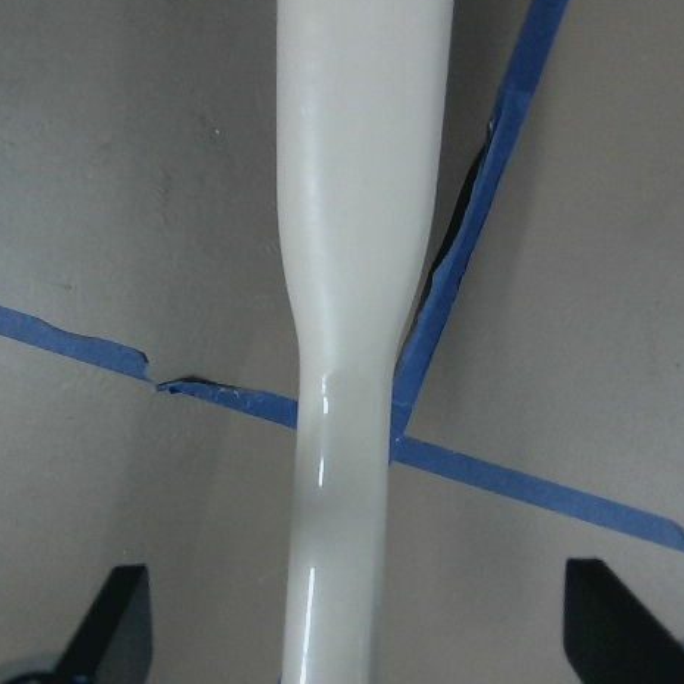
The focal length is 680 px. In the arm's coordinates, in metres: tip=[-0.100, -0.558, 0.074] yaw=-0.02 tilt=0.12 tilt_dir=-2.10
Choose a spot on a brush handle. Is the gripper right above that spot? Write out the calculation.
Brush handle: pixel (364, 43)
Where the gripper would land: (354, 580)
Error right in the image ~ 0.003 m
Error up in the image ~ 0.122 m
Image right, in the arm's axes = (cos(yaw), sin(yaw)) = (cos(-0.02), sin(-0.02)) = (1.000, -0.020)
Image up, in the arm's axes = (-sin(yaw), cos(yaw)) = (0.020, 1.000)
Move = error right * image right + error up * image up = 0.003 * (1.000, -0.020) + 0.122 * (0.020, 1.000) = (0.005, 0.122) m
Target = tip + move = (-0.100, -0.558) + (0.005, 0.122) = (-0.095, -0.436) m
Length of the move = sqrt(0.005**2 + 0.122**2) = 0.122 m
Lined up (within 0.02 m)? 0.122 >= 0.02, so no
